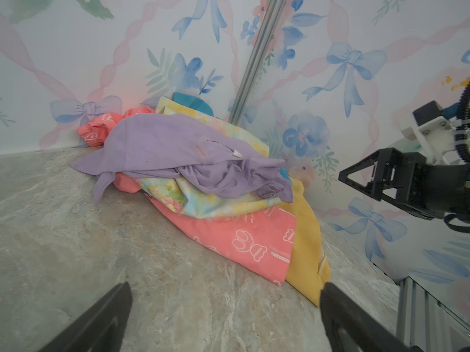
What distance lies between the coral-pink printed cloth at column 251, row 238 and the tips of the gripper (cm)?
30.0 cm
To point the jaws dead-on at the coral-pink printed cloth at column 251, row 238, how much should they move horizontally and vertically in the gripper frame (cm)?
5.6 cm right and 17.9 cm down
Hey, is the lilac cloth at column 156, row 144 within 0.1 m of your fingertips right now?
no
